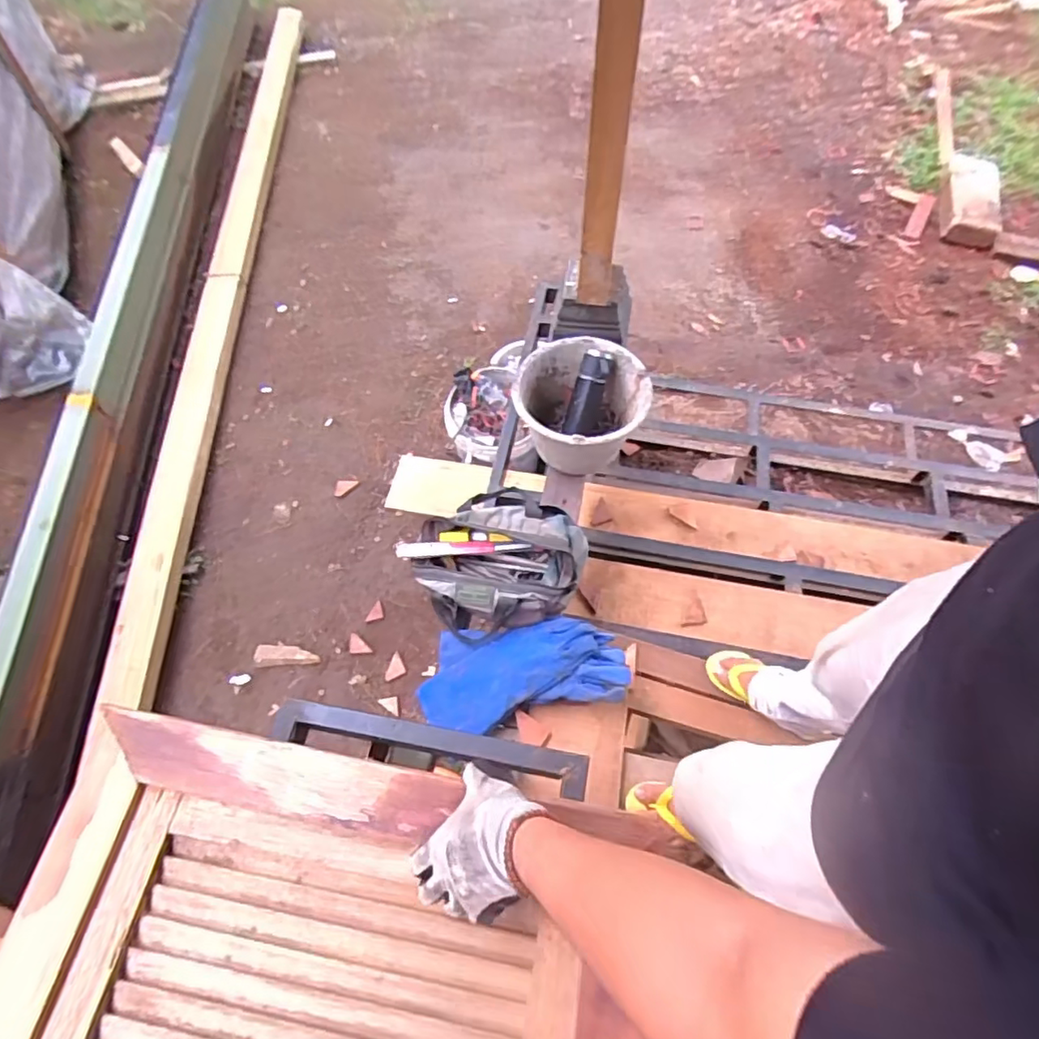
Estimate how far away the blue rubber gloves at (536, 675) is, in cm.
111.9
